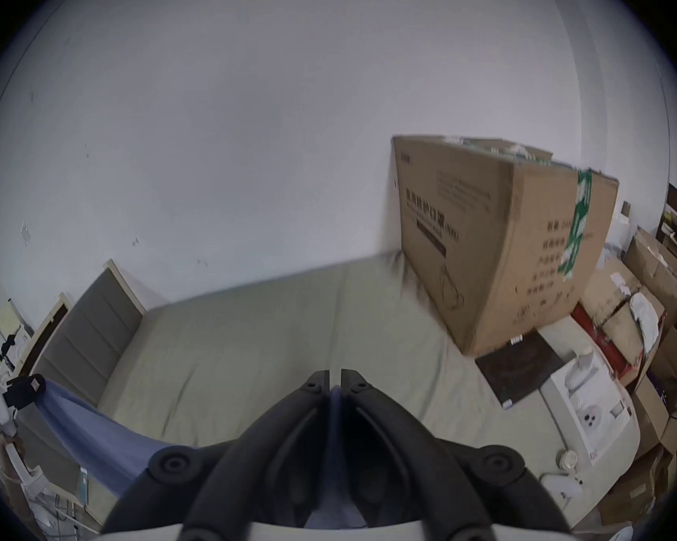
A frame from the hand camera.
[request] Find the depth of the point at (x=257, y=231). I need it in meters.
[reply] Roughly 0.892 meters.
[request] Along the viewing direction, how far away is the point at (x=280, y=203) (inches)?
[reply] Roughly 33.2 inches.
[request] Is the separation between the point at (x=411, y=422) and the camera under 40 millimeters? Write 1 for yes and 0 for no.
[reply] 0
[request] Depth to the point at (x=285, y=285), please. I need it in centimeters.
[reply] Roughly 94.0 centimeters.
